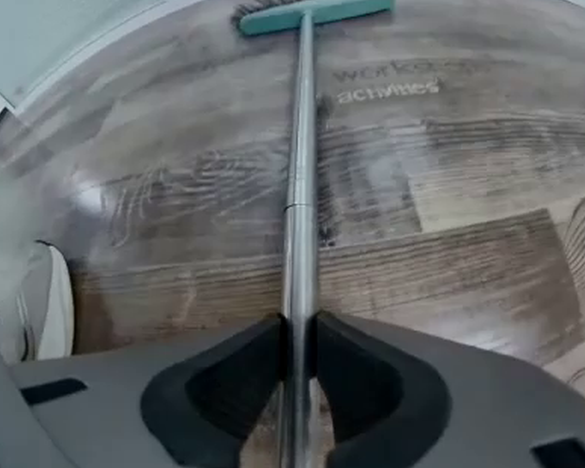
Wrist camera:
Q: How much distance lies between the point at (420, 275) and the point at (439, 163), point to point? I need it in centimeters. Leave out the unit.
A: 8.5
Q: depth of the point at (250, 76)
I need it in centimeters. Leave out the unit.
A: 21.9
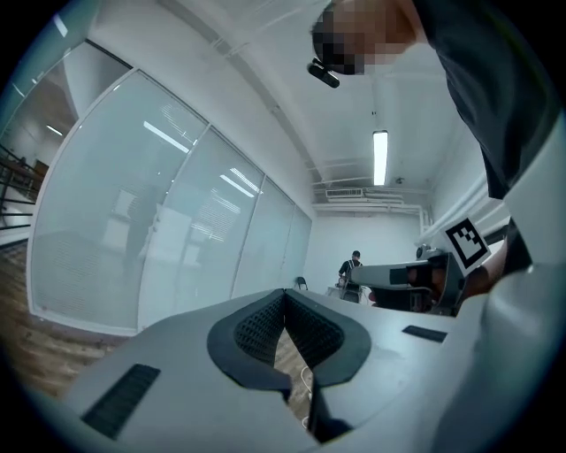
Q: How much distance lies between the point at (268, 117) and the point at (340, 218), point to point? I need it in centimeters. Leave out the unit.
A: 298.9
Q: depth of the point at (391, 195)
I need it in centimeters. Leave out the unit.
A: 262.2
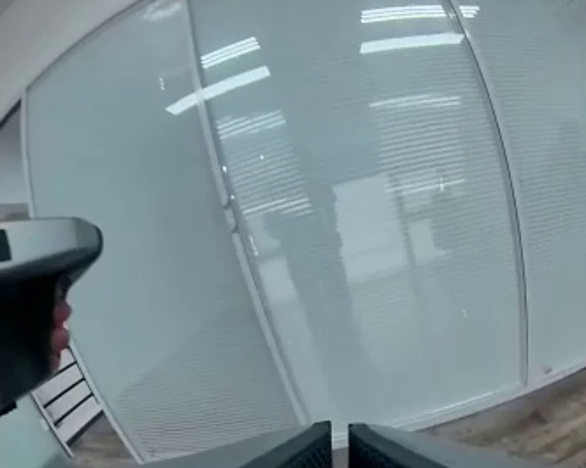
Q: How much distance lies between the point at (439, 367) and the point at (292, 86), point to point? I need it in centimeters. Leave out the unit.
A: 124.3
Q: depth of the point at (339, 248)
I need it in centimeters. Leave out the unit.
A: 93.8
